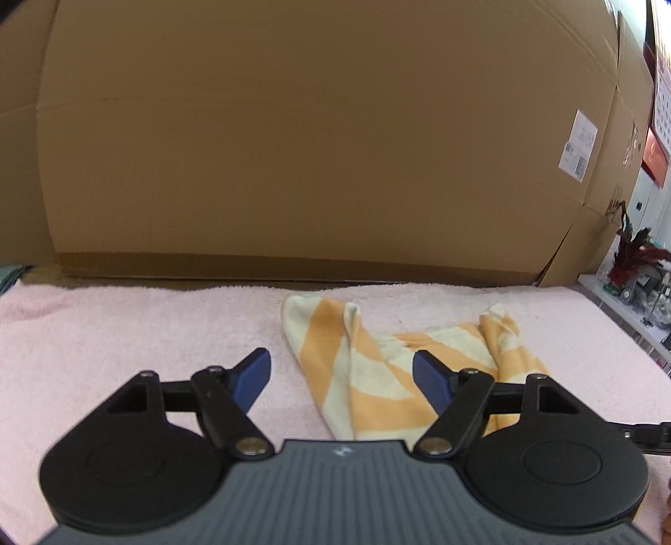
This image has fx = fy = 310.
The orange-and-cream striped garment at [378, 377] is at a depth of 19cm.
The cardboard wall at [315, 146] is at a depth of 23cm.
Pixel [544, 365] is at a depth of 25cm.
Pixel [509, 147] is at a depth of 28cm.
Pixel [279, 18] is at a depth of 16cm.
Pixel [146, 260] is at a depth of 24cm.
